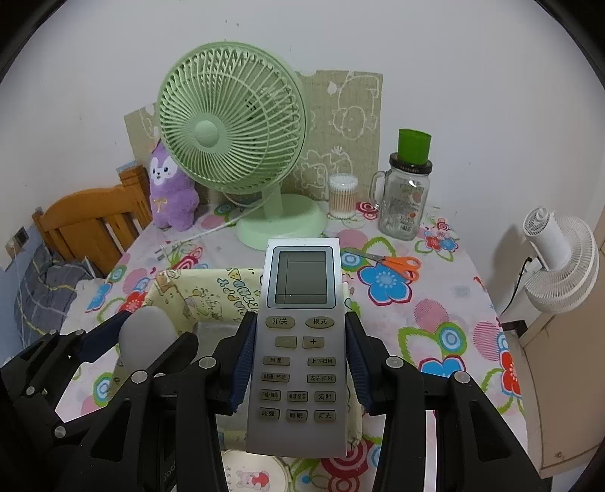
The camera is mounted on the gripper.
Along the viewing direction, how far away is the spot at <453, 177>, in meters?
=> 0.430m
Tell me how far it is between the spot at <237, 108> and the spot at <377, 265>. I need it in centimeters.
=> 29.0cm
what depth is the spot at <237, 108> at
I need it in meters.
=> 0.202m
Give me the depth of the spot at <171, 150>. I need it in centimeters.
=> 27.5cm
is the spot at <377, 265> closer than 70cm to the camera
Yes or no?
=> yes
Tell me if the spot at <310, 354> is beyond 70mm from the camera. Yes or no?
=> yes
